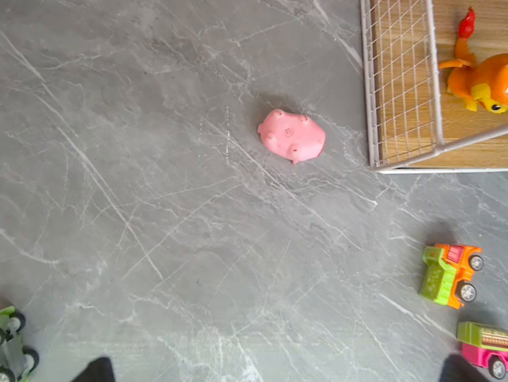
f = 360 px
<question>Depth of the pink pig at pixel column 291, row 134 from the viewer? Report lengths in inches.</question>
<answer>about 9.8 inches</answer>
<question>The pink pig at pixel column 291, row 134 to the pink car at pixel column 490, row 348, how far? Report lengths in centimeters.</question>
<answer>about 21.1 centimeters</answer>
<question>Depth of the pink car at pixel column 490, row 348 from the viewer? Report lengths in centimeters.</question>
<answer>about 26.8 centimeters</answer>
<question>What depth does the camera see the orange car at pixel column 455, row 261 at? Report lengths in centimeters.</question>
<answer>about 26.9 centimeters</answer>
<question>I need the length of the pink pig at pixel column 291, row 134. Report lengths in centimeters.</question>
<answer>about 4.5 centimeters</answer>
